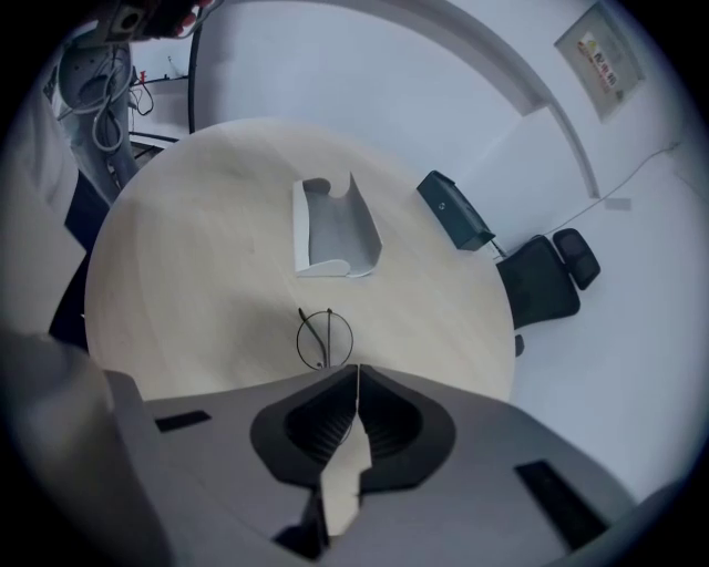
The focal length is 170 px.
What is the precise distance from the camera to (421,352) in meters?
0.210

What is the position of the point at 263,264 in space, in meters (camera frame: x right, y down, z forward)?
(-0.105, -0.022, 0.173)

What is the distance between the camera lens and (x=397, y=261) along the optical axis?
26.9cm

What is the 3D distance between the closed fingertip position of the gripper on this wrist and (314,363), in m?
0.062

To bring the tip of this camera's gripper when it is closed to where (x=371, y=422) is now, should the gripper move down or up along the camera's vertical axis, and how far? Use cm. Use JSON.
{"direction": "down", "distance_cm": 3.3}

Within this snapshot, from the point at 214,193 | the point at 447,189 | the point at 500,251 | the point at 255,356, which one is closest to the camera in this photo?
the point at 255,356

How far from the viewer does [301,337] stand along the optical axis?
15.8cm

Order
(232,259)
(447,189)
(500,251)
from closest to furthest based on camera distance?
(232,259), (447,189), (500,251)

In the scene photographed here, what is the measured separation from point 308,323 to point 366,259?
119 millimetres

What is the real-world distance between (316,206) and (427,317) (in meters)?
0.245

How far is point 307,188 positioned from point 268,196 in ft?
0.209

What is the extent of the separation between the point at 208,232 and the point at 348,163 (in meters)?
0.366

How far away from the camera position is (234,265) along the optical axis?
15.8 cm

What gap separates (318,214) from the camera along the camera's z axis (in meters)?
0.243

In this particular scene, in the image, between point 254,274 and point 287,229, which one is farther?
point 287,229

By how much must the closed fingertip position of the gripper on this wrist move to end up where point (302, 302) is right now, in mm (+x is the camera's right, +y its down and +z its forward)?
(-51, -32, 68)

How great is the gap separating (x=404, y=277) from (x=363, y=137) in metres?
0.957

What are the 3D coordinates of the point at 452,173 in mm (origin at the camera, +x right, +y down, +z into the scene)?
(562, -648, 801)

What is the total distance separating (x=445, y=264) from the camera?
34.0 centimetres

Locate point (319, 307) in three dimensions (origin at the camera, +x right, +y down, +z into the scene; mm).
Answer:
(-41, 26, 180)

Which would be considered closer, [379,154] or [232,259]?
[232,259]

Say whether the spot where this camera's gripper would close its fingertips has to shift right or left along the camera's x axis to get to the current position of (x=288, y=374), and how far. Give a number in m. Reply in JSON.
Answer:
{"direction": "left", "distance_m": 0.056}

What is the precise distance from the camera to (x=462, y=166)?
0.751 meters

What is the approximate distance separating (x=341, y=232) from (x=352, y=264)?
0.058m

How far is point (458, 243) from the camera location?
0.400 metres

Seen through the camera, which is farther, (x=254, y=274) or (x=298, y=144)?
(x=298, y=144)

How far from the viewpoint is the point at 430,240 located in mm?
355
